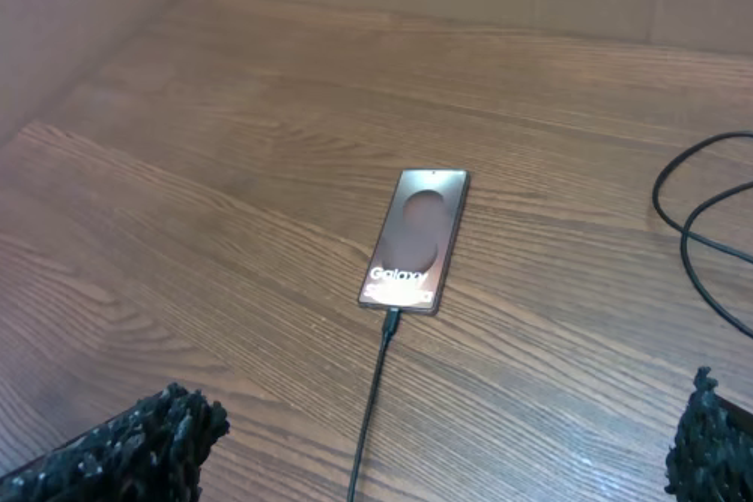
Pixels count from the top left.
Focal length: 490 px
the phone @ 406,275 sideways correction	left 4.0 centimeters
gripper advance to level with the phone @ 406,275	33.0 centimeters
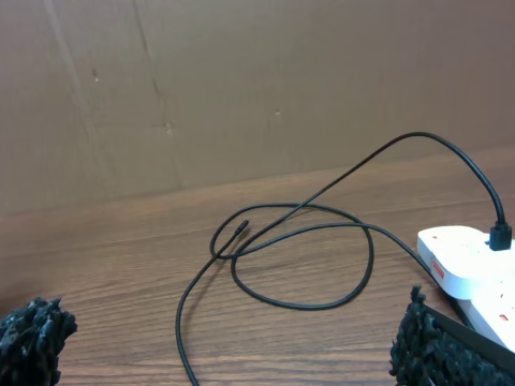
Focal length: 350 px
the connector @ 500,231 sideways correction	right 21.5 centimeters
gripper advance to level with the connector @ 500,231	17.1 centimeters
